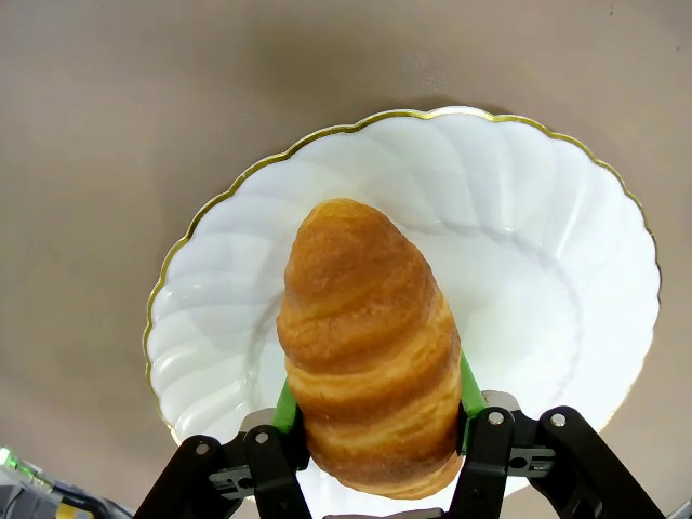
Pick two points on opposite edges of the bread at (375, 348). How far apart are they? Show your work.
True size ≈ 4.9 cm
Endpoints: (287, 367), (456, 332)
Apparent size = √((456 − 287)² + (367 − 332)²) = 173 px
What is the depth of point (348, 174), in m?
0.108
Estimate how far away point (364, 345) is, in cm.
9.7
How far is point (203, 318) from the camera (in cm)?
13.1
